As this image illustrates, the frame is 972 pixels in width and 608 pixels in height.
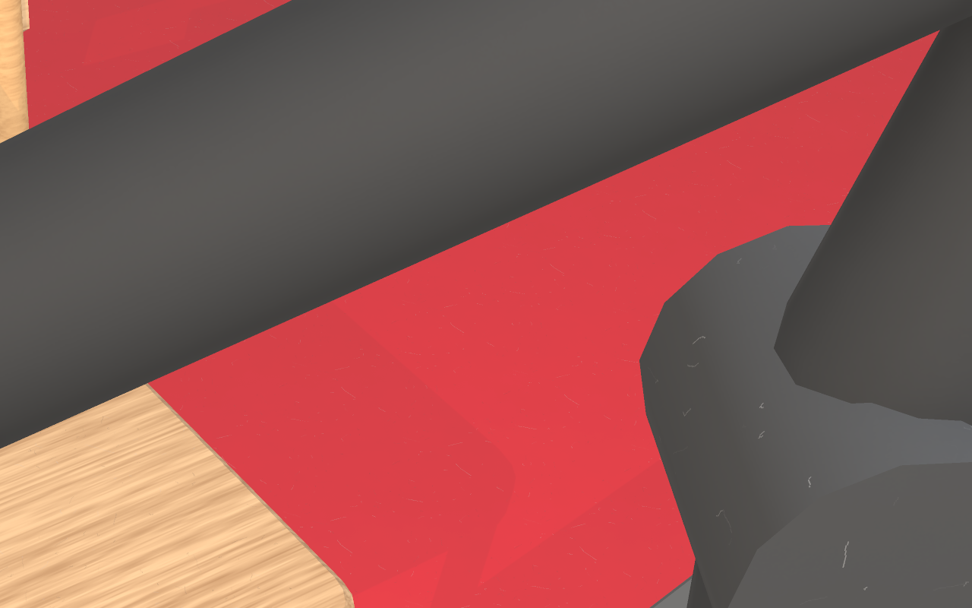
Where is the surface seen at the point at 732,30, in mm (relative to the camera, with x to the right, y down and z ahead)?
(42, -47, 369)

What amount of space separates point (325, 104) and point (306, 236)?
0.081 feet

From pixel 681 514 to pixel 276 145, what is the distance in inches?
5.14

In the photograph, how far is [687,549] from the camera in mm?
2062

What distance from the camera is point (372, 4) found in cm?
38.6

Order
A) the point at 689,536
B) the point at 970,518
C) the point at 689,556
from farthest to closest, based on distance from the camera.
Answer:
1. the point at 689,556
2. the point at 689,536
3. the point at 970,518

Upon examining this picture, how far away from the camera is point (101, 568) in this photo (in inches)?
52.42

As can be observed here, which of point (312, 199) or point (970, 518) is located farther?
point (970, 518)

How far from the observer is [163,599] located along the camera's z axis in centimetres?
131.4

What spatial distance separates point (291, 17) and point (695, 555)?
0.466 feet

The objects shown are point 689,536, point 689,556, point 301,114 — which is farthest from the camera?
point 689,556

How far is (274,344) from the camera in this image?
2268mm

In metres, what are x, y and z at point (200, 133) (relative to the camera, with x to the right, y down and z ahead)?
(-0.052, -0.031, 0.392)

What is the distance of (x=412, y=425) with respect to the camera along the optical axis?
2179 mm

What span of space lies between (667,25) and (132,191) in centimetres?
10.2

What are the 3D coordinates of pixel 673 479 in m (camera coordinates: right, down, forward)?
(0.040, 0.037, 0.463)

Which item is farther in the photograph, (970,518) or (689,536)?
(689,536)

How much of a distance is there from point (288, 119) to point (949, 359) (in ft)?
0.43

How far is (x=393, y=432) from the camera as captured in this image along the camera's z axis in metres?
2.17

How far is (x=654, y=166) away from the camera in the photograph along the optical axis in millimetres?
2598

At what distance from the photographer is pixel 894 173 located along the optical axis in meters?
0.41

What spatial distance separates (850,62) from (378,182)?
0.09 m
